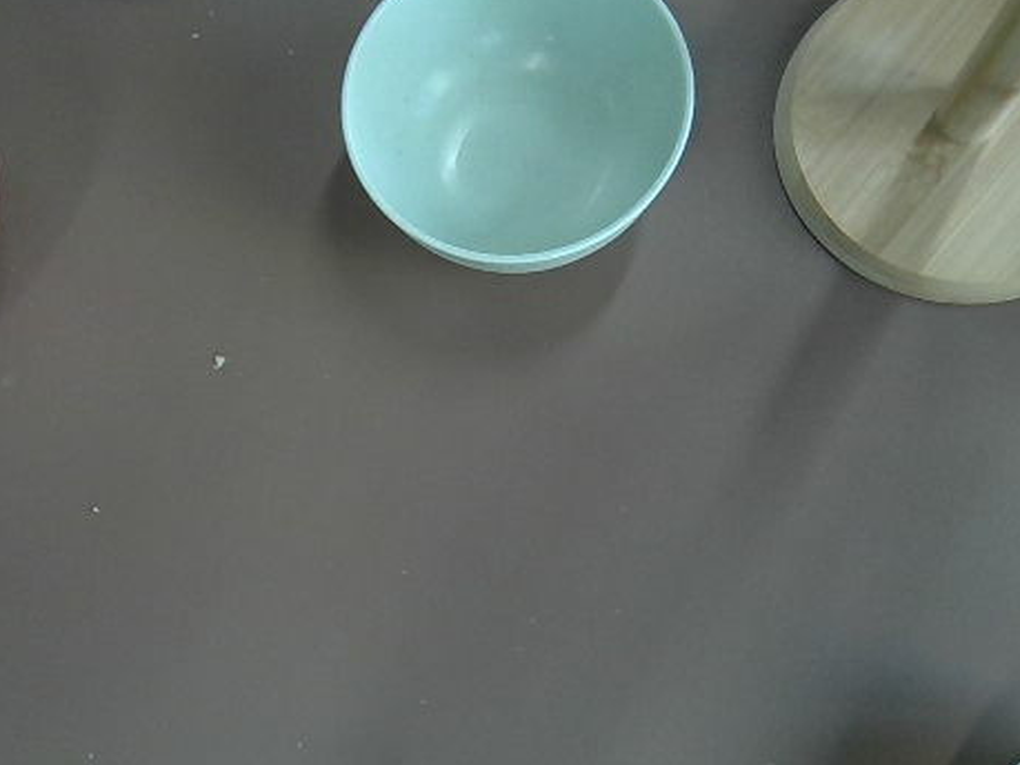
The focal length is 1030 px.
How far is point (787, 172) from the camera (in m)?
0.431
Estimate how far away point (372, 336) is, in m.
0.441
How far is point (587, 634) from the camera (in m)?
0.411
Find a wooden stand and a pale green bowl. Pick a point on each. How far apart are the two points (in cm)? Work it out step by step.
Wooden stand: pixel (967, 107), depth ≈ 39.5 cm
Pale green bowl: pixel (516, 90), depth ≈ 44.1 cm
Offset in the image plane ≈ 17.3 cm
Depth offset = 44.1 − 39.5 = 4.6 cm
Distance = √(offset in the image plane² + depth offset²) = √(17.3² + 4.6²) = 17.9 cm
